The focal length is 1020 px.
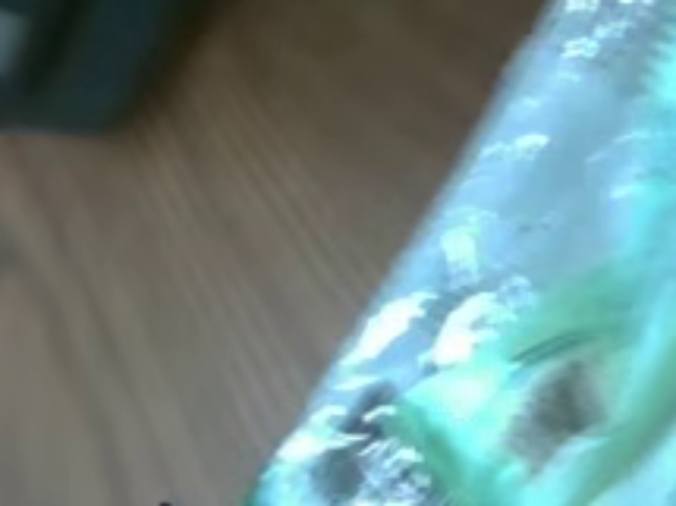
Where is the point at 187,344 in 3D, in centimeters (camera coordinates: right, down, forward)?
(-4.1, 2.6, 30.7)

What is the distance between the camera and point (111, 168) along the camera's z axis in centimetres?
35.1

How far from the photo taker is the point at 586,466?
151mm

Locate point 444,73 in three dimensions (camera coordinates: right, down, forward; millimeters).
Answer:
(26, -43, 242)

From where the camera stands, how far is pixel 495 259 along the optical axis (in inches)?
7.84

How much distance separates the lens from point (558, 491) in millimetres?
154

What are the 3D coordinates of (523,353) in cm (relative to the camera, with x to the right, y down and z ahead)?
(3.1, 1.7, 16.8)

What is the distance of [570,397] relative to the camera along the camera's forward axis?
0.515 ft

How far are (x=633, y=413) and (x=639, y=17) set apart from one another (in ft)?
0.256

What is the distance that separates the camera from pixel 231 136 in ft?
0.997

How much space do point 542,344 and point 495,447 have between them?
1.9 cm

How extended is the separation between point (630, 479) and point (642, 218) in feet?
0.142

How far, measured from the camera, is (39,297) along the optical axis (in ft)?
1.235

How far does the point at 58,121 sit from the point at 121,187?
28mm

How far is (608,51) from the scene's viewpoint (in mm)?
187

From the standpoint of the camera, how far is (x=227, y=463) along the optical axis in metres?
0.286

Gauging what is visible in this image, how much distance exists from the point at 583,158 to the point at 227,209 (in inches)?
5.35

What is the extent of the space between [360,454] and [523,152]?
73 mm
